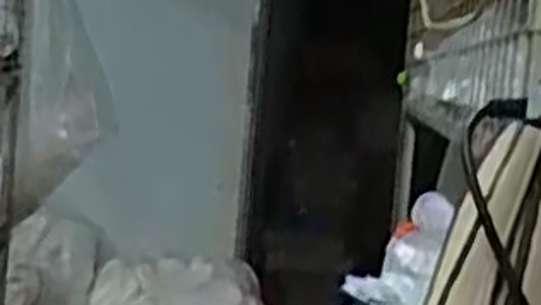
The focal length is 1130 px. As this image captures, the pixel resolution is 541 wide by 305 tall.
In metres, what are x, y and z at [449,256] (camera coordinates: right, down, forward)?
(0.117, 0.068, 0.748)

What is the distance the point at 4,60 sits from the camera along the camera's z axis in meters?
2.520

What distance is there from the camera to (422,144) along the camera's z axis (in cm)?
266.5

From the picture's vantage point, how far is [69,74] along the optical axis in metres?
2.703

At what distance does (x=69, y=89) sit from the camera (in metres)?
2.746

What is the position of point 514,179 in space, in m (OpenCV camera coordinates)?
(0.153, 0.017, 0.715)

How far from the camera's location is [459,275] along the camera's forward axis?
2.435ft

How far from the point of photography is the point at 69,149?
2.737 metres

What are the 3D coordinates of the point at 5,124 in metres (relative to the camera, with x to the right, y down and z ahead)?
(-0.642, -0.069, 2.732)

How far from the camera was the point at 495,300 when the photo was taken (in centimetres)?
72.8

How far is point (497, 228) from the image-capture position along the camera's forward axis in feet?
2.365

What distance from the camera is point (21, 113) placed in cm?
272.3
